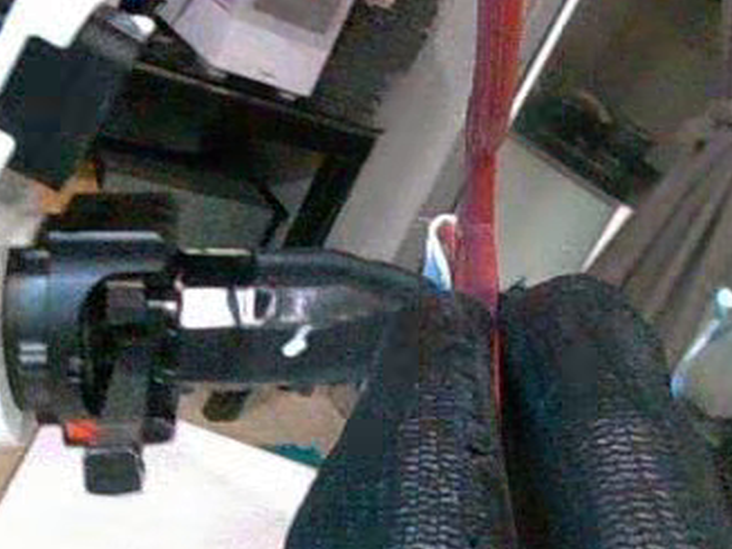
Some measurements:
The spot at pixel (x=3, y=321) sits 226 mm from the camera.
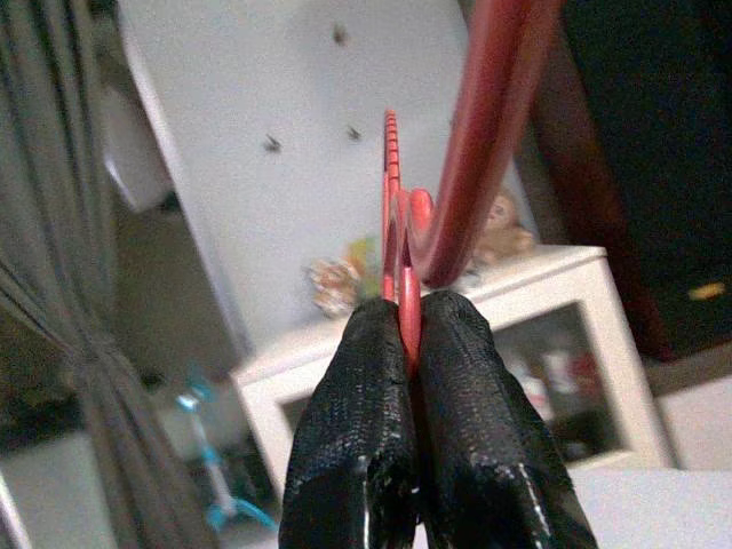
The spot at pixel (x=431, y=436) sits 66 mm from the camera.
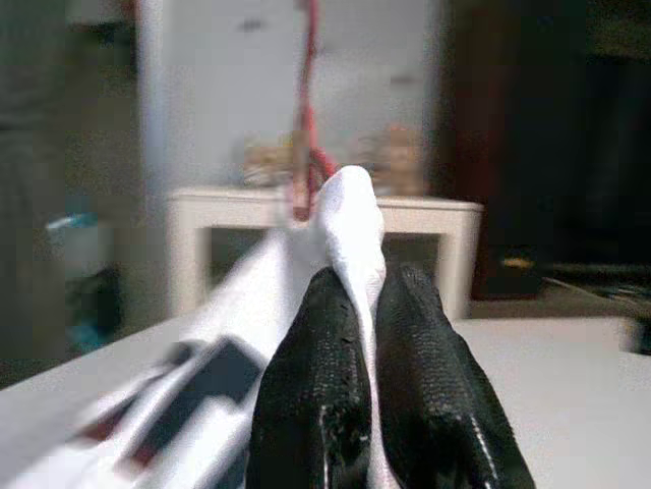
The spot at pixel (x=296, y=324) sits 70 mm from the camera.
